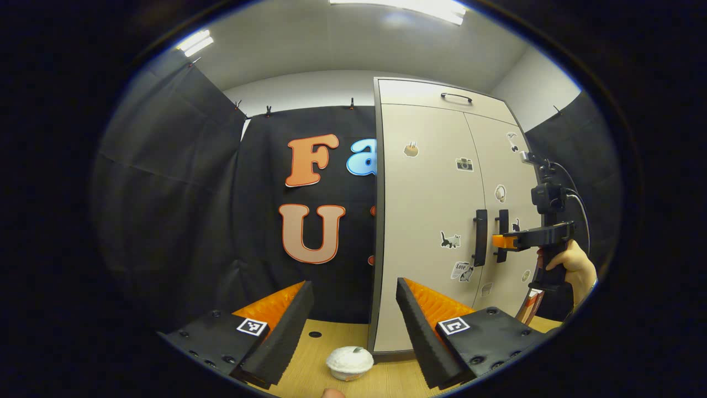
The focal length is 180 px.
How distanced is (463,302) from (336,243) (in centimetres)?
61.4

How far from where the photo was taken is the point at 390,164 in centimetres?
40.0

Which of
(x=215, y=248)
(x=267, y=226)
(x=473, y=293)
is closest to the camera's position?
(x=473, y=293)

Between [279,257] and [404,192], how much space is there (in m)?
0.753

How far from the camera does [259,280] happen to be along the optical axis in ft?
2.538

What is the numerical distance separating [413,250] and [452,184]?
197mm

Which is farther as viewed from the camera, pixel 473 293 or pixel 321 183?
pixel 321 183

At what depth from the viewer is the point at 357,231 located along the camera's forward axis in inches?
31.89

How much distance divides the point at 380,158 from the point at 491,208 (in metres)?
0.321

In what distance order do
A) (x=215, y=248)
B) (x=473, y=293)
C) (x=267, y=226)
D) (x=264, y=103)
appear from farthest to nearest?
(x=264, y=103) > (x=267, y=226) > (x=215, y=248) > (x=473, y=293)

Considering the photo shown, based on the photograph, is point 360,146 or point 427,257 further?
point 360,146

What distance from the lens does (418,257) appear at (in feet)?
1.169

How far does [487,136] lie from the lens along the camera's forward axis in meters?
0.380

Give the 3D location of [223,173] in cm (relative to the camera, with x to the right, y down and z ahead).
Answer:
(-66.8, -16.5, 73.0)

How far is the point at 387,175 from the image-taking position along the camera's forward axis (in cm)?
39.5

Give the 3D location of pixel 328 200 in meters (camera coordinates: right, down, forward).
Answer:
(-0.114, -0.005, 0.845)

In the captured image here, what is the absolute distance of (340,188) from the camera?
85.1 centimetres

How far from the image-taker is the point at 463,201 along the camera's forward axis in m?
0.362

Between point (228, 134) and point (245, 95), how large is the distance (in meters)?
1.696

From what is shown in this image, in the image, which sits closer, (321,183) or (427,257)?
(427,257)

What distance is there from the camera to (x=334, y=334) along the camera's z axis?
0.639m

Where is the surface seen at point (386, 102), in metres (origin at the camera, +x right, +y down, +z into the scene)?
(0.100, -0.332, 0.442)

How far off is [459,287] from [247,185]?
102.9 centimetres
